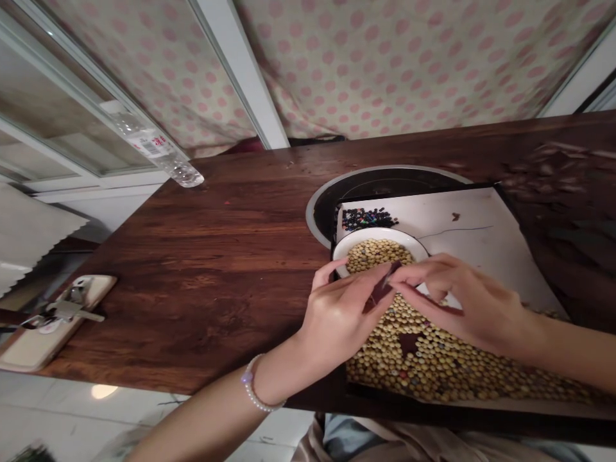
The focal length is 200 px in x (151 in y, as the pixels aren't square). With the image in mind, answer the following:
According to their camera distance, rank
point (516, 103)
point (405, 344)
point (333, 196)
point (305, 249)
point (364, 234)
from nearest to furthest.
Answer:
1. point (405, 344)
2. point (364, 234)
3. point (305, 249)
4. point (333, 196)
5. point (516, 103)

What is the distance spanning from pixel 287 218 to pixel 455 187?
30.9 cm

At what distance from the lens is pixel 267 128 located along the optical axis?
566mm

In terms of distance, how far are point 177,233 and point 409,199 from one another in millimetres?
449

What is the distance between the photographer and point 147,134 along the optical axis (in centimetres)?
42.9

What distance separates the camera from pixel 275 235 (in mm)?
363

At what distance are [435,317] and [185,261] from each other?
1.247 feet

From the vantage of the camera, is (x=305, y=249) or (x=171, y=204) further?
(x=171, y=204)

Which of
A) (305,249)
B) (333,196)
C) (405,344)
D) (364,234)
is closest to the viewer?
(405,344)

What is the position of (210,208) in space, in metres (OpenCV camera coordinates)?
(-0.208, -0.065, 0.461)

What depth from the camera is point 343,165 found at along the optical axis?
1.585 ft

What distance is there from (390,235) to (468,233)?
12.1 centimetres

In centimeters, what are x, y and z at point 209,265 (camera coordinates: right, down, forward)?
(-16.3, 7.6, 35.1)

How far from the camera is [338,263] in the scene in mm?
201

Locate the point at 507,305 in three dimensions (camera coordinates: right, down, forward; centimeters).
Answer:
(12.2, 6.1, 11.3)

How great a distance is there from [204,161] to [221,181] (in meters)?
0.234

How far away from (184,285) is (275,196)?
268mm

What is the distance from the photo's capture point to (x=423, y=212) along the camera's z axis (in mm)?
313

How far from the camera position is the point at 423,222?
11.86 inches

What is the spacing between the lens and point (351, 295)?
0.156 meters

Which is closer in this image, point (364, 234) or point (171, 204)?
point (364, 234)

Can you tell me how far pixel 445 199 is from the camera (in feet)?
1.047

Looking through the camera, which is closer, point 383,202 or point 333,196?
point 383,202
